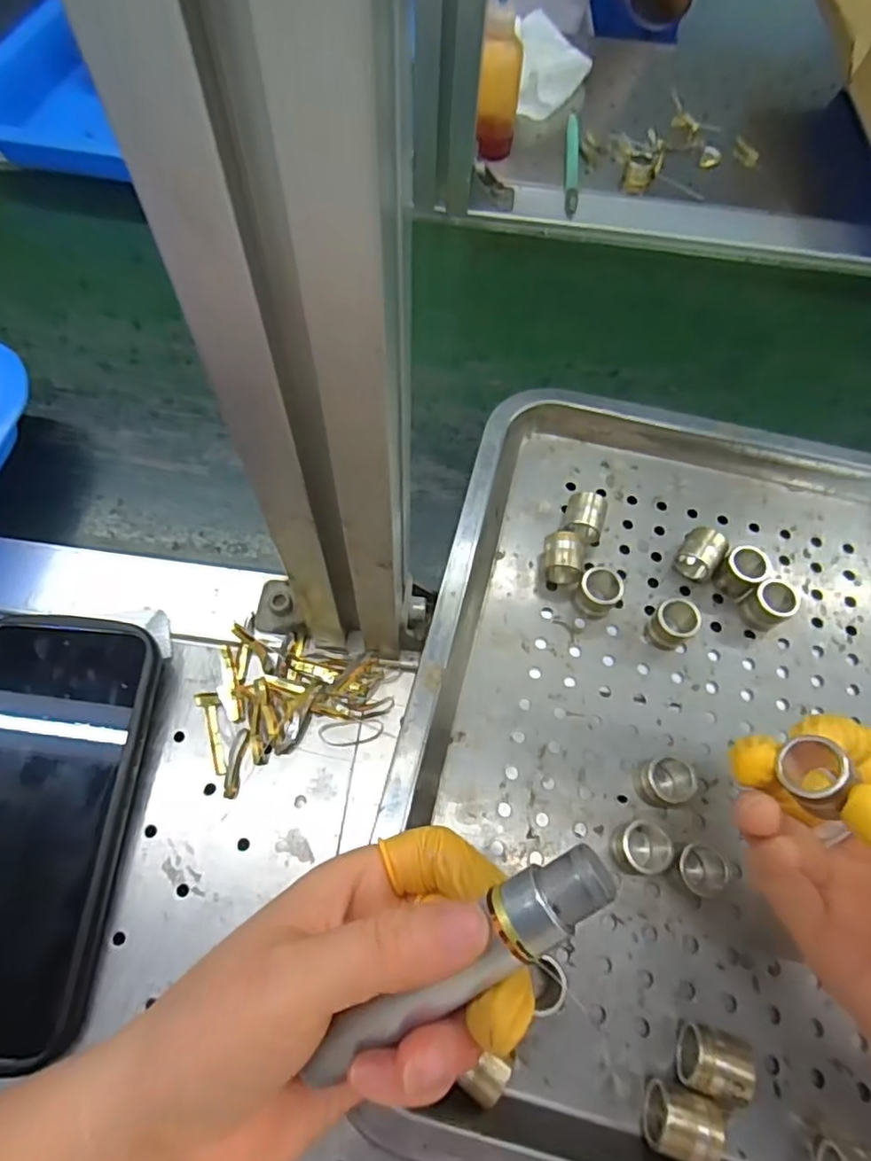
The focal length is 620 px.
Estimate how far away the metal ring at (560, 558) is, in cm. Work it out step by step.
Edge pixels: (561, 529), (561, 587)
True size ≈ 2.9 cm
Size in pixels = 587 − 529 = 58 px
Distance = focal length × true size ÷ size in pixels = 620 × 2.9 ÷ 58 = 31.0 cm
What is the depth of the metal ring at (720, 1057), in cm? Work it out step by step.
Edge pixels: (674, 1064), (754, 1064)
True size ≈ 2.9 cm
Size in pixels = 754 − 674 = 80 px
Distance = focal length × true size ÷ size in pixels = 620 × 2.9 ÷ 80 = 22.5 cm
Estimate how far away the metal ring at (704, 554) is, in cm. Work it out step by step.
Edge pixels: (713, 528), (687, 580)
True size ≈ 3.0 cm
Size in pixels = √((713 − 687)² + (580 − 528)²) = 58 px
Distance = focal length × true size ÷ size in pixels = 620 × 3.0 ÷ 58 = 32.1 cm
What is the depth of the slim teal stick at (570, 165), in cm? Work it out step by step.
Edge pixels: (573, 111), (570, 219)
True size ≈ 8.2 cm
Size in pixels = √((573 − 570)² + (219 − 111)²) = 108 px
Distance = focal length × true size ÷ size in pixels = 620 × 8.2 ÷ 108 = 47.1 cm
